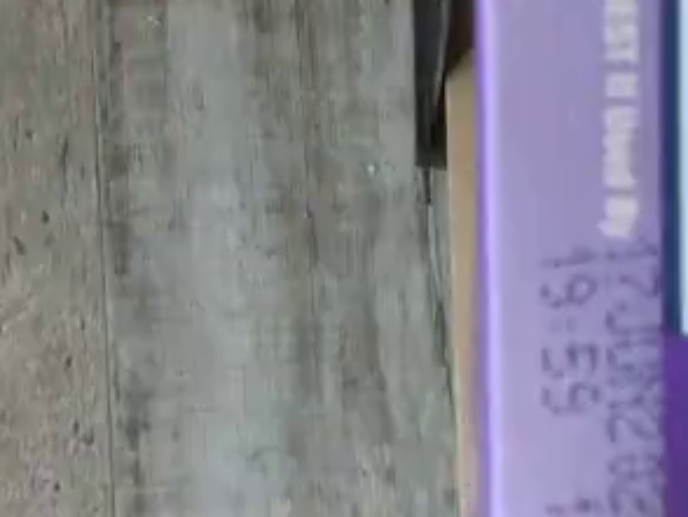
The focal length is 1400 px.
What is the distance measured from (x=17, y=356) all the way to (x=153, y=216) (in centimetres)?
5.1

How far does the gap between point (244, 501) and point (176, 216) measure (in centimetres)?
7.8

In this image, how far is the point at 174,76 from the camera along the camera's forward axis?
38.0 cm

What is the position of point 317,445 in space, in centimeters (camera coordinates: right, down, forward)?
(-0.7, 4.9, 36.9)

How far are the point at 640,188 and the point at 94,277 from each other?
0.29 m

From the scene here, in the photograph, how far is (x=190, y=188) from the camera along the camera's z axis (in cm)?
37.7

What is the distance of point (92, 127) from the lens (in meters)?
0.38

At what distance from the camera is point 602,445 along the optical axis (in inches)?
3.91

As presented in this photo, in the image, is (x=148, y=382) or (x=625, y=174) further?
(x=148, y=382)

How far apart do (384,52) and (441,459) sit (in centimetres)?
10.9

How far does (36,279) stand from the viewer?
1.232 feet

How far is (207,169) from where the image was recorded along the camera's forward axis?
37.7 cm

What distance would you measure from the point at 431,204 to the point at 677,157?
0.903 ft

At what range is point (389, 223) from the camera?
375mm

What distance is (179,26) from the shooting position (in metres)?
0.38

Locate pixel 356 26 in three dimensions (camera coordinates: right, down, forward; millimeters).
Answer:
(4, -61, 380)

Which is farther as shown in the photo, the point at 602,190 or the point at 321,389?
the point at 321,389

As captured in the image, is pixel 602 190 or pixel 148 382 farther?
pixel 148 382

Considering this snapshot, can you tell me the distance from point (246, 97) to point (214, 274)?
1.89 inches

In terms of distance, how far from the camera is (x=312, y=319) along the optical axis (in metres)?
0.37

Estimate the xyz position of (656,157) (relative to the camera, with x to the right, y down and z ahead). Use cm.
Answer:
(2.2, -0.7, 10.0)
